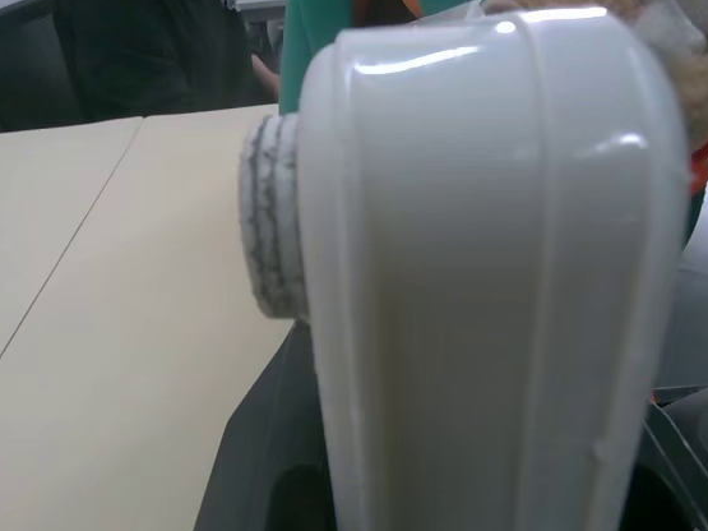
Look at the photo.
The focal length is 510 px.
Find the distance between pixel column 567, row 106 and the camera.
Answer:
5.4 centimetres.
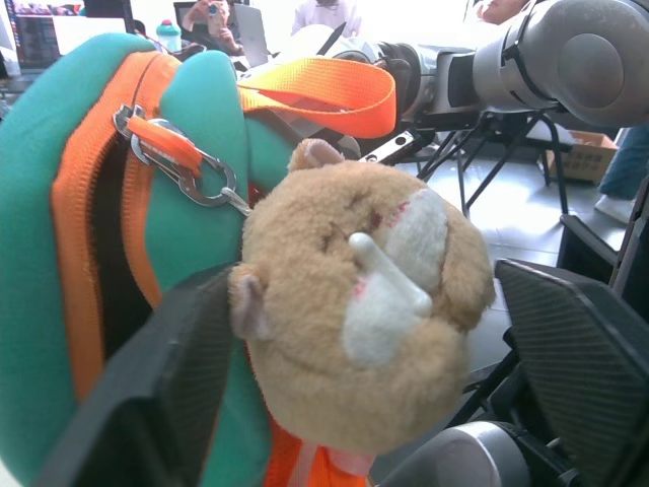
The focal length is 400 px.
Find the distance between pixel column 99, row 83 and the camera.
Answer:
12.8 centimetres.
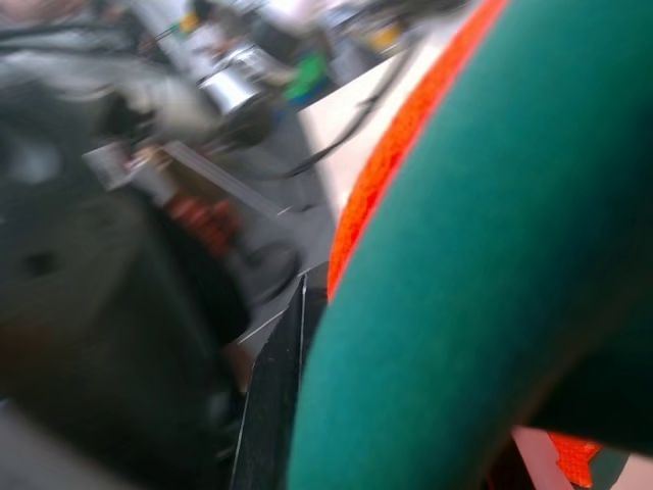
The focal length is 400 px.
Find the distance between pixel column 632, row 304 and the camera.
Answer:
5.1 centimetres.
